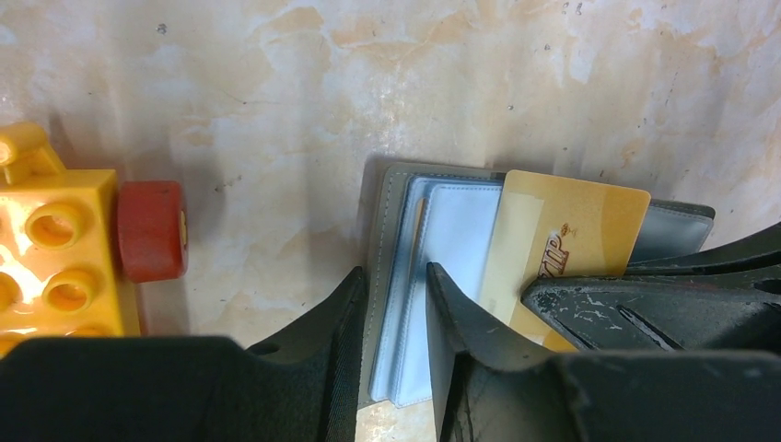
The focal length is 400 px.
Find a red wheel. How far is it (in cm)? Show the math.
Pixel: (150, 204)
Edges: (151, 181), (151, 280)
Apparent size = 280 - 181 = 99 px
True size ~ 2.5 cm
Depth = focal length * true size / apparent size = 400 * 2.5 / 99 = 10.1 cm
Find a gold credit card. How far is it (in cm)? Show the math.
Pixel: (567, 220)
Edges: (491, 245), (619, 275)
Apparent size = sqrt((619 - 491)**2 + (275 - 245)**2) = 131 px
True size ~ 5.1 cm
Depth = focal length * true size / apparent size = 400 * 5.1 / 131 = 15.6 cm
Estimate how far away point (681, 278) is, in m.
0.148
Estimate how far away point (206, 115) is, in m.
0.114
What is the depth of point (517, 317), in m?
0.172
